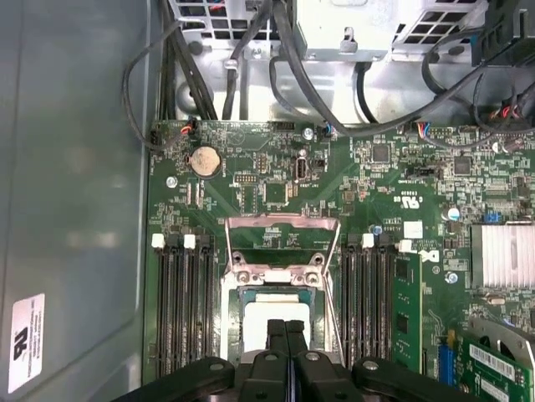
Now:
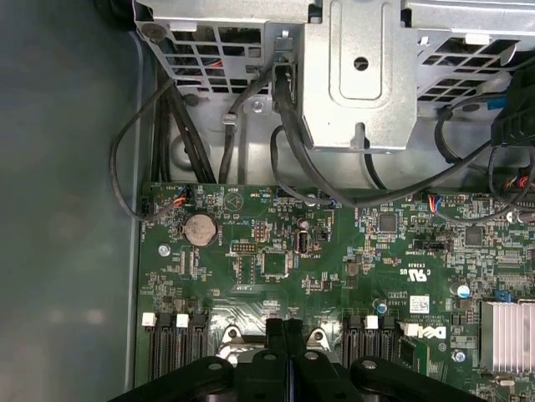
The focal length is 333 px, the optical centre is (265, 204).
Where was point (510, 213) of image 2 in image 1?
[495, 144]
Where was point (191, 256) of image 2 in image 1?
[196, 187]
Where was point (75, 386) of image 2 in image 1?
[93, 278]
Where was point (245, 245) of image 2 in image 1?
[247, 176]
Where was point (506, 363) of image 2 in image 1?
[496, 280]
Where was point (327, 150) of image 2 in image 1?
[320, 53]
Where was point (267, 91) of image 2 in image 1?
[265, 35]
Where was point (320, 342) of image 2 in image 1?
[320, 267]
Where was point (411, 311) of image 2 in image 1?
[405, 236]
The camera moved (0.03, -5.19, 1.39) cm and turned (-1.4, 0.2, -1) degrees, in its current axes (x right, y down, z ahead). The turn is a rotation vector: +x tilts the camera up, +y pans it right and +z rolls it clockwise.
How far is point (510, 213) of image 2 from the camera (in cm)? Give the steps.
Same point in image 1: (495, 144)
Lens distortion: small
With the camera's turn undone = (495, 144) rotated by (1.4, -0.2, 1) degrees = (495, 140)
Disparity in y = 140 - 213 = -73 px
Pixels from centre = 140 - 204 = -64 px
Depth = (focal length × move down - pixels from centre × move ahead) / disparity = (333 × (-5.19) - (-64) × 1.39) / (-73) = (-1728.27 - (-88.96)) / (-73) = -1639.31 / (-73) = 22.5 cm
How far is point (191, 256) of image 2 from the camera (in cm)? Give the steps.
Same point in image 1: (196, 187)
Lens distortion: small
With the camera's turn undone = (196, 187) rotated by (1.4, -0.2, 1) degrees = (195, 178)
Disparity in y = 178 - 256 = -78 px
Pixels from centre = 178 - 204 = -26 px
Depth = (focal length × move down - pixels from centre × move ahead) / disparity = (333 × (-5.19) - (-26) × 1.39) / (-78) = (-1728.27 - (-36.14)) / (-78) = -1692.13 / (-78) = 21.7 cm
